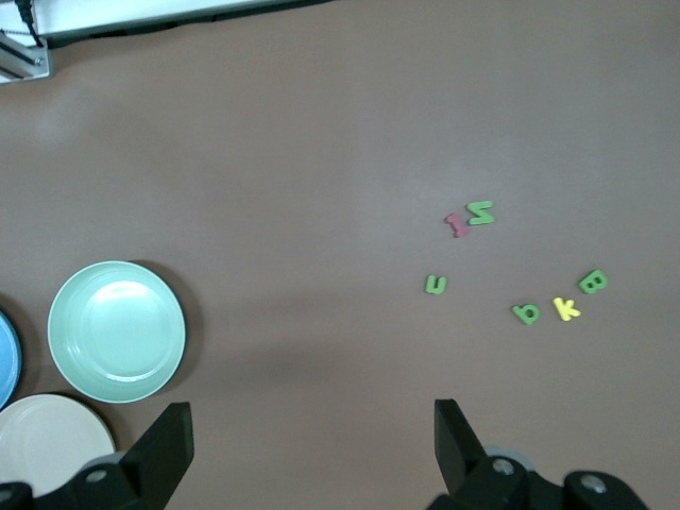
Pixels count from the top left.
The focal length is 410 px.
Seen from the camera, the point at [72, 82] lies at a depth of 52.2 centimetres.
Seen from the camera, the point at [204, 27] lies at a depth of 50.6 centimetres.
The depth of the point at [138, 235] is 54.8 centimetres.
